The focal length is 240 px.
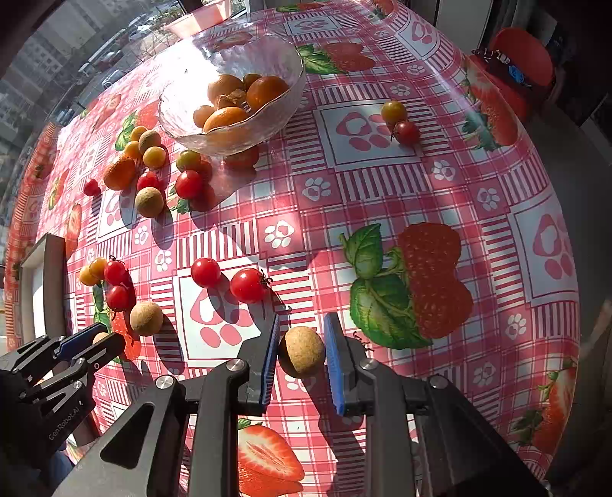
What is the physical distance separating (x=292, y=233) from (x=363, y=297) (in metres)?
0.06

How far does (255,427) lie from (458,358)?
5.79 inches

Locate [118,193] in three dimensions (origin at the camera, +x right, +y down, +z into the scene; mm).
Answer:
(-202, -75, 196)

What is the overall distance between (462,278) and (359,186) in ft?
0.31

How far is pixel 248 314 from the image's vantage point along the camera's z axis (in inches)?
5.88

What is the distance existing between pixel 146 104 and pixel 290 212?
0.29m

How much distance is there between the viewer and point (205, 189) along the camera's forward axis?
0.17 m

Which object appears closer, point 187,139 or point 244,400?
point 244,400

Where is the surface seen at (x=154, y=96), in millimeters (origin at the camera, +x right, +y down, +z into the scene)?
(-209, -234, 226)

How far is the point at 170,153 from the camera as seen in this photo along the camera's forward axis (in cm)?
19.0

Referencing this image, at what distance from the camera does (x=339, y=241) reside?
148 millimetres

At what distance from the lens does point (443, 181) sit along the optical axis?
14.2 centimetres

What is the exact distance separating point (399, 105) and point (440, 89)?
0.07 metres

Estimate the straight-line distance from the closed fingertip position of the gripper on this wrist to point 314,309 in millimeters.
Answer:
17

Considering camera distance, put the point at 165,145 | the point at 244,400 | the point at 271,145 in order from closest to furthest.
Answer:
the point at 244,400
the point at 271,145
the point at 165,145

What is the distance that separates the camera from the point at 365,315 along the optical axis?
137 mm

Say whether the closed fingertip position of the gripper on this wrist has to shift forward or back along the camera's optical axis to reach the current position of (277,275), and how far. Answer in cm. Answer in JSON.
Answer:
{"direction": "forward", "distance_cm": 2.1}

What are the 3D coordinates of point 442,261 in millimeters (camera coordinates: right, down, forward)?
(93, 0, 135)

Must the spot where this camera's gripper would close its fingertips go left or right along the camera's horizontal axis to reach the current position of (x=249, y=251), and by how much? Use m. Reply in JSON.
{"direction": "left", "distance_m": 0.035}

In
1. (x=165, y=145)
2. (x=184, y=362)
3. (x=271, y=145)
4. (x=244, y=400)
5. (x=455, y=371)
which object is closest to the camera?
(x=244, y=400)

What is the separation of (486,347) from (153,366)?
0.26 metres

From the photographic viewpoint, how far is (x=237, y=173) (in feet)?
0.56

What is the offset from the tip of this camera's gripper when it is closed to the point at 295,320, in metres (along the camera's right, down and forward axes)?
(-0.004, 0.000, 0.014)

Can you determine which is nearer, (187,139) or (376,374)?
(376,374)

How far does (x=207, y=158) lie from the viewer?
0.18m

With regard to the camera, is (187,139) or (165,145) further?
(165,145)

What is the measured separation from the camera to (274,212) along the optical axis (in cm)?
15.9
